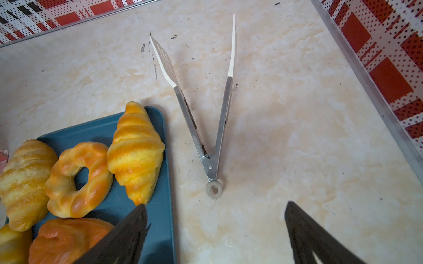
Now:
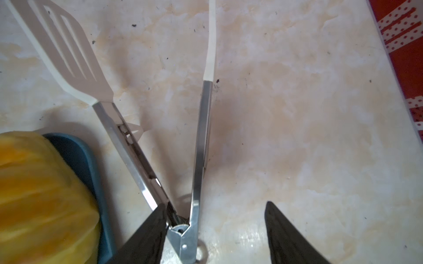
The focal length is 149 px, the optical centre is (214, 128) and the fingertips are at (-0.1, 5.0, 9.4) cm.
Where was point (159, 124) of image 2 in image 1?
[201, 106]
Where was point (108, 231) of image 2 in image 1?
[167, 160]
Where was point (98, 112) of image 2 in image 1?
[176, 91]
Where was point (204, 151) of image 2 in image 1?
[226, 112]
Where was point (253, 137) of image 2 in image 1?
[257, 115]
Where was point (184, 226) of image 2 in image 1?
[210, 154]
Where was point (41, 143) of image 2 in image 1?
[143, 109]
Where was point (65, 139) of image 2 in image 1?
[152, 109]
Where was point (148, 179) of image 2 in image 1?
[194, 128]
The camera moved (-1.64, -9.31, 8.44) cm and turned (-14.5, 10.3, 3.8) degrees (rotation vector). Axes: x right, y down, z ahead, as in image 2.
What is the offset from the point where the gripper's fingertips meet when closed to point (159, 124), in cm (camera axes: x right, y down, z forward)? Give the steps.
In image 1: (201, 106)
Lens distortion: small
Corrected for the turn = (201, 106) rotated by (14.5, -10.3, -3.8) degrees = (168, 65)
Disparity in y = 65 - 124 = -59 px
Pixels from centre = 65 - 128 = -63 px
Depth = (focal length * move down - pixels from centre * move ahead) / disparity = (149 * (-9.31) - (-63) * 8.44) / (-59) = (-1387.19 - (-531.72)) / (-59) = -855.47 / (-59) = 14.5 cm
Right of the camera = (x - centre x) * depth / focal length = (159 - 214) * 14.5 / 149 = -5.4 cm
Down from the camera = (y - centre y) * depth / focal length = (124 - 128) * 14.5 / 149 = -0.4 cm
From the fingertips = (right, down, depth) - fingertips = (-5.4, -0.4, 14.5) - (-0.1, 5.0, 9.4) = (-5.3, -5.4, 5.1) cm
Between the fingers? no
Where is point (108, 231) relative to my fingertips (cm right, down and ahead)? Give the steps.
In image 1: (167, 160)
Lens distortion: small
Corrected for the turn = (167, 160) rotated by (14.5, -10.3, -3.8) degrees = (138, 127)
Disparity in y = 127 - 231 = -104 px
Pixels from centre = 127 - 128 = -1 px
Depth = (focal length * move down - pixels from centre * move ahead) / disparity = (149 * (-9.31) - (-1) * 8.44) / (-104) = (-1387.19 - (-8.44)) / (-104) = -1378.75 / (-104) = 13.3 cm
Right of the camera ≈ -9.5 cm
Down from the camera ≈ 8.7 cm
From the fingertips = (right, down, depth) - fingertips = (-9.5, 8.7, 13.3) - (-0.1, 5.0, 9.4) = (-9.4, 3.7, 3.9) cm
Between the fingers? no
